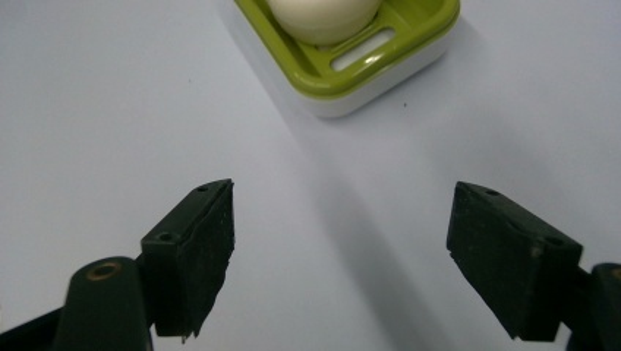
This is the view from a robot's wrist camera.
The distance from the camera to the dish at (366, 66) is 5.8 inches.
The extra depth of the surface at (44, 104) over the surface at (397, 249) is 3.1 inches.
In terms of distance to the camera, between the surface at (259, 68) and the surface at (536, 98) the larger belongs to the surface at (259, 68).
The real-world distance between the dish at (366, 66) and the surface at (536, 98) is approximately 3.6 inches.
